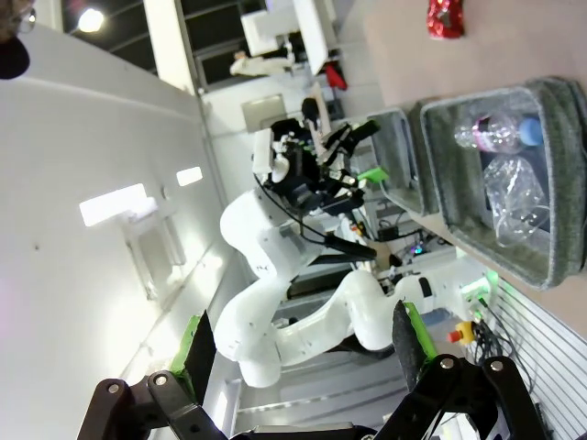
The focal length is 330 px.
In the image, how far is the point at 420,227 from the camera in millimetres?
2390

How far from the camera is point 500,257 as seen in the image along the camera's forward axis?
394 millimetres

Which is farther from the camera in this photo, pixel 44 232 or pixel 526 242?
pixel 44 232

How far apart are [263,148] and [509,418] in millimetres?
444

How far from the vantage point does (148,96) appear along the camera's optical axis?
11.682 ft

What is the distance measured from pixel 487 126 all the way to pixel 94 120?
2886 millimetres

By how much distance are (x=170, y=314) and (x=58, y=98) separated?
6.720ft

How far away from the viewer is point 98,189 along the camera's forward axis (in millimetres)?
2299

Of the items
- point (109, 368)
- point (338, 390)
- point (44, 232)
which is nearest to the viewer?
point (44, 232)

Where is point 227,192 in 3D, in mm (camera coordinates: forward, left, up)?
(5953, 1144, 648)

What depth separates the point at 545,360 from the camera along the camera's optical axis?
55.8cm

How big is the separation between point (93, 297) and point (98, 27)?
164.14 inches

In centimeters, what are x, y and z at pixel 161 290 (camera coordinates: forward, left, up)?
(286.5, 117.5, -56.1)

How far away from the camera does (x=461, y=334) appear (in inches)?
36.50

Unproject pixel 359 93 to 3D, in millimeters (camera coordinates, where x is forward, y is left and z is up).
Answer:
(3713, -807, 1586)

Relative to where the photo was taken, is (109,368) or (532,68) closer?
(532,68)

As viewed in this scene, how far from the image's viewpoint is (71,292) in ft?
5.664

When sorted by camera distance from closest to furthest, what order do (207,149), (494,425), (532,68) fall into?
(494,425), (532,68), (207,149)

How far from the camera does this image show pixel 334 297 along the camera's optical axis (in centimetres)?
86.0

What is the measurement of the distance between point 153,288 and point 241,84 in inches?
157.67

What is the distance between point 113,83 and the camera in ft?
9.144

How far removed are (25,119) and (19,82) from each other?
0.279m

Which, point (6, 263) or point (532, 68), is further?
point (6, 263)
